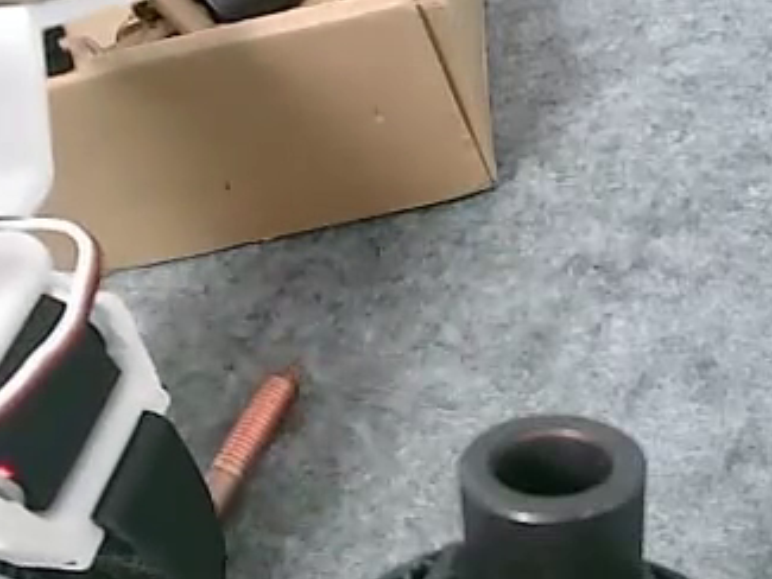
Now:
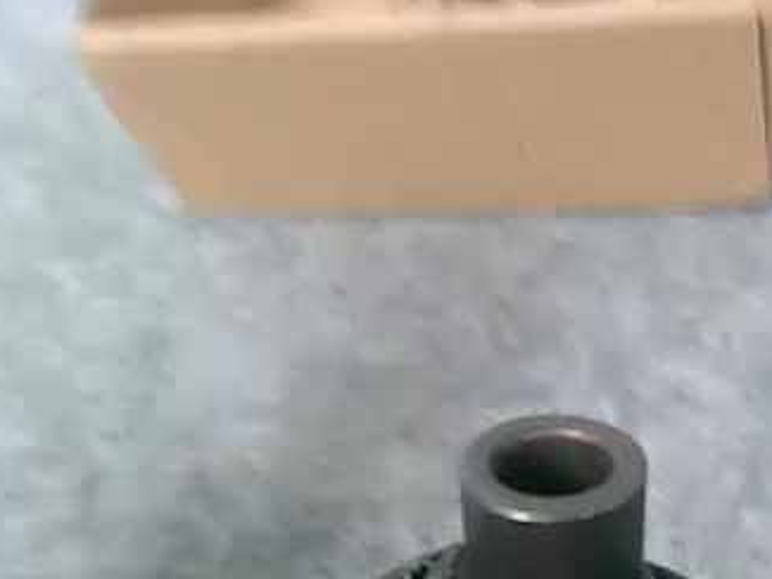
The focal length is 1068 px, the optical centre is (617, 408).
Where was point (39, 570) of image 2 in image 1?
out of view
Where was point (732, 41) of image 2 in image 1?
[398, 31]
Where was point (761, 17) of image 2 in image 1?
[419, 3]
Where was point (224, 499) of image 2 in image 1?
out of view
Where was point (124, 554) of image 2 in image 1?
out of view
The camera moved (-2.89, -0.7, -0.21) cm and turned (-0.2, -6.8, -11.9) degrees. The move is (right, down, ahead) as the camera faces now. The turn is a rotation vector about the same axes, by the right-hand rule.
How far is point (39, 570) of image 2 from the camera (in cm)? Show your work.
In image 1: out of view, so can't triangulate
Estimated depth ≈ 28.2 cm
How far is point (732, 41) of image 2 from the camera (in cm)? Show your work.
In image 1: (398, 31)
Lens distortion: small
With the camera's turn undone = (398, 31) rotated by (0.2, 6.8, 11.9) degrees = (608, 8)
Parallax in x = 608 - 732 = -124 px
Pixels from centre = 608 - 617 = -9 px
Depth = (focal length * move right - pixels from centre * move ahead) / parallax = (1068 * (-2.89) - (-9) * (-0.21)) / (-124) = (-3086.52 - 1.89) / (-124) = -3088.41 / (-124) = 24.9 cm
